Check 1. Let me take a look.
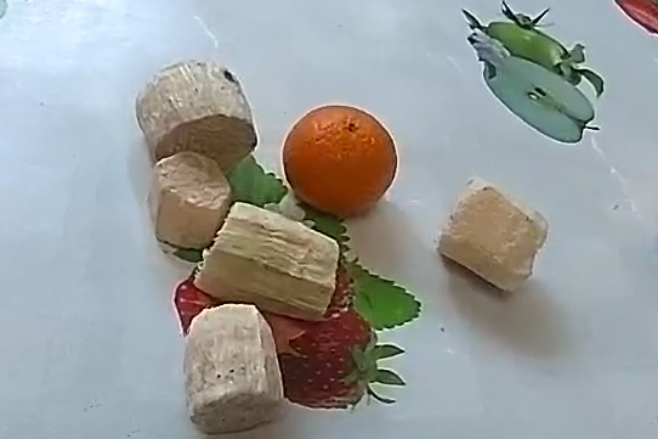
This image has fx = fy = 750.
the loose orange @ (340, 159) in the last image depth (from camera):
22.5 cm
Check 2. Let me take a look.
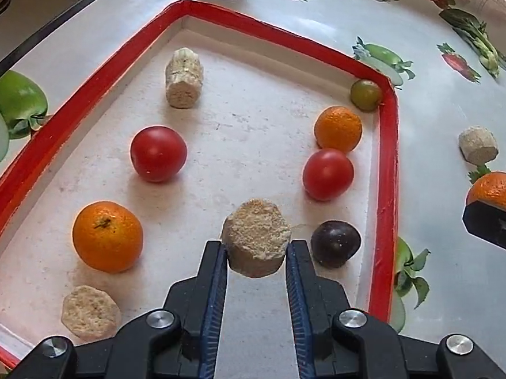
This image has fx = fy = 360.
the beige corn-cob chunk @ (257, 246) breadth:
2.3 cm
